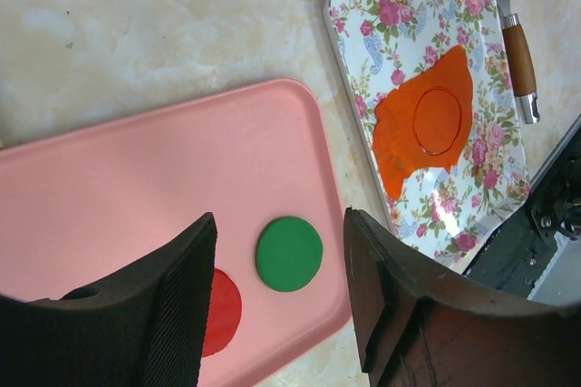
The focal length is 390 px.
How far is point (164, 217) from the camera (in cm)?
26.8
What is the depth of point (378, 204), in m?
0.367
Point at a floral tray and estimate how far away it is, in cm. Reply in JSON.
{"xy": [408, 8], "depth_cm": 36.1}
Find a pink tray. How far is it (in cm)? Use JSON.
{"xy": [26, 218], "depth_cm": 22.8}
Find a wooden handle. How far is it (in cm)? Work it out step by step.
Pixel: (518, 51)
Endpoints: (513, 26), (526, 94)
Span in pixels = sqrt((526 - 513)^2 + (94 - 26)^2) = 69 px
Actual span: about 7.5 cm
Depth = focal length * actual span / span in pixels = 390 * 7.5 / 69 = 42.4 cm
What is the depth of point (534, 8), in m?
0.465
